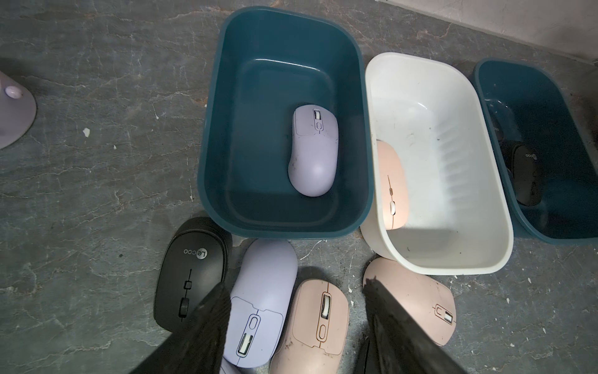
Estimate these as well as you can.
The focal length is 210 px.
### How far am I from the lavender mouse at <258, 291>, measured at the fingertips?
Around 4.5 in, I'd say.

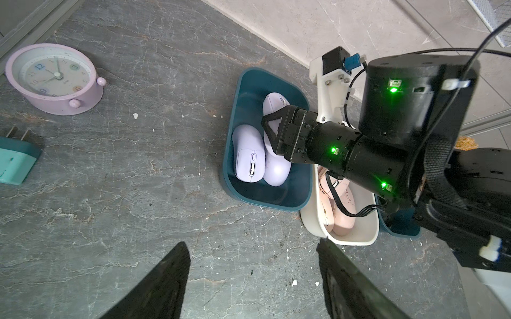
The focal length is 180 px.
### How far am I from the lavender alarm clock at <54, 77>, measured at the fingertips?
Around 13.5 in, I'd say.

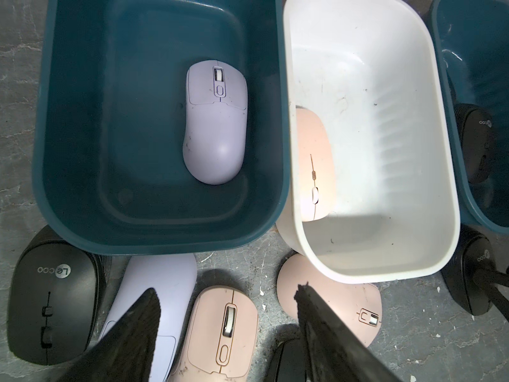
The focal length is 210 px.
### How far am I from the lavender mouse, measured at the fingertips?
Around 5.2 in, I'd say.

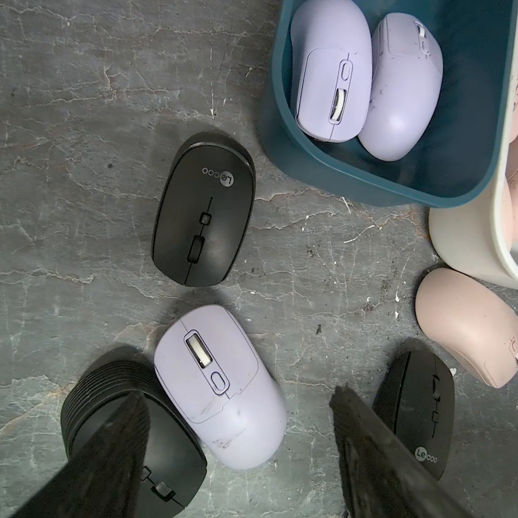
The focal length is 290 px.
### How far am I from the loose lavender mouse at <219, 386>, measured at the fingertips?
Around 3.3 in, I'd say.

